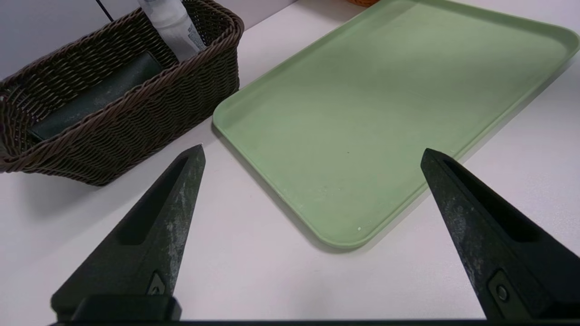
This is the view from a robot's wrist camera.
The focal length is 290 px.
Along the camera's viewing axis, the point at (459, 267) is 9.0 inches out.
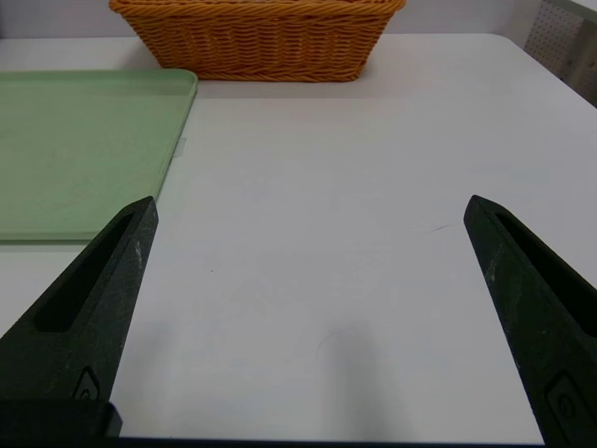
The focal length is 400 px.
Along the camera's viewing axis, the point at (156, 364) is 7.7 inches out.
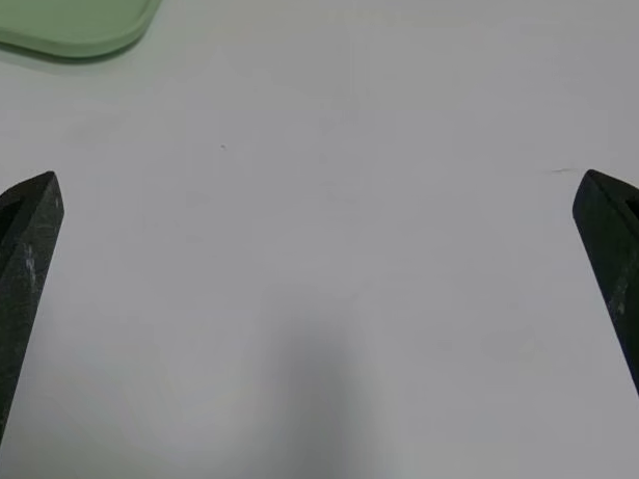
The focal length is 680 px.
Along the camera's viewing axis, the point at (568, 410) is 9.4 inches out.
